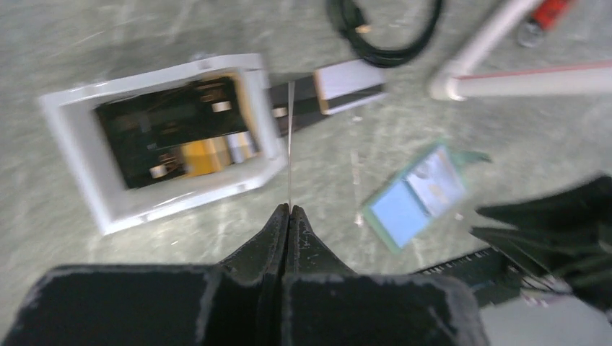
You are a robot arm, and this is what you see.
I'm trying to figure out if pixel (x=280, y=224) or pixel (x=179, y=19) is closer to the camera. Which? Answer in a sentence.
Pixel (x=280, y=224) is closer.
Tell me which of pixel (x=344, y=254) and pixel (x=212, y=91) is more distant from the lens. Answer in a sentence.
Pixel (x=344, y=254) lies farther out.
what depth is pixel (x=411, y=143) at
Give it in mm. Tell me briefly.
Maybe 431mm.
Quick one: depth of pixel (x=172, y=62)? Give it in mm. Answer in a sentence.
Its depth is about 319mm.
